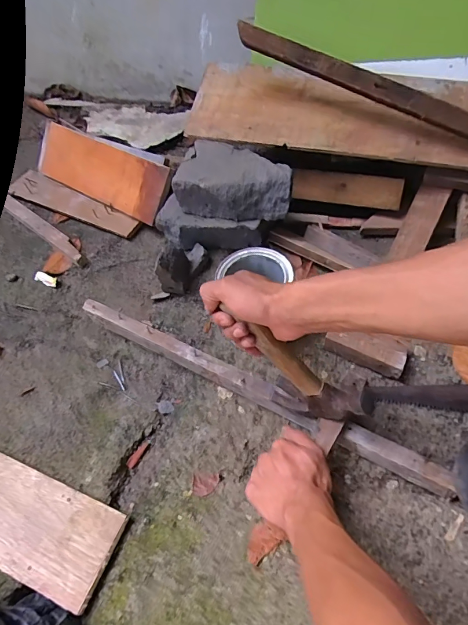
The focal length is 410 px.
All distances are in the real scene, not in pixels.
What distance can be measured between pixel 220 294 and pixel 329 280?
10.6cm

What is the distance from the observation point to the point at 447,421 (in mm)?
572

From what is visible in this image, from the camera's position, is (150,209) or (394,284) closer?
(394,284)

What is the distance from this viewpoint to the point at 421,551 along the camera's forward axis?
48.4 centimetres

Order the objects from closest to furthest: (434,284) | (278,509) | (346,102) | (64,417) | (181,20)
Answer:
(434,284), (278,509), (64,417), (346,102), (181,20)

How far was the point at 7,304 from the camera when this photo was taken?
29.12 inches

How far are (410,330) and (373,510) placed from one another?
1.011 feet

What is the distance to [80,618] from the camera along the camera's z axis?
0.469 m

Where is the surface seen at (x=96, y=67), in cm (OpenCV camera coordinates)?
(-35.3, -62.8, 104.5)

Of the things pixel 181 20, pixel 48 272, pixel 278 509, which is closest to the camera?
pixel 278 509

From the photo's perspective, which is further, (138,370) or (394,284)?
(138,370)

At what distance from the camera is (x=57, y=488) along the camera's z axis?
540 mm

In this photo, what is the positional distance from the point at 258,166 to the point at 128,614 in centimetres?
64.2

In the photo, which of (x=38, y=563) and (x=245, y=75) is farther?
(x=245, y=75)

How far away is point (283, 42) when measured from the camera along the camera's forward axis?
2.052 feet

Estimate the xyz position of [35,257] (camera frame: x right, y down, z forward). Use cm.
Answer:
(-38.8, -10.8, 79.7)

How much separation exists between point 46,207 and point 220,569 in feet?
2.470

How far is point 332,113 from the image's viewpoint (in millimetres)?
687

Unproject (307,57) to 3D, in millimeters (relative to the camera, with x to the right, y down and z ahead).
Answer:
(113, -392, 627)

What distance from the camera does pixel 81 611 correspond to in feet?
1.526

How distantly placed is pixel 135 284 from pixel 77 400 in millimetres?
226

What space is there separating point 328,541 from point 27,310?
2.087ft

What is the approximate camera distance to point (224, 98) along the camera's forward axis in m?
0.732
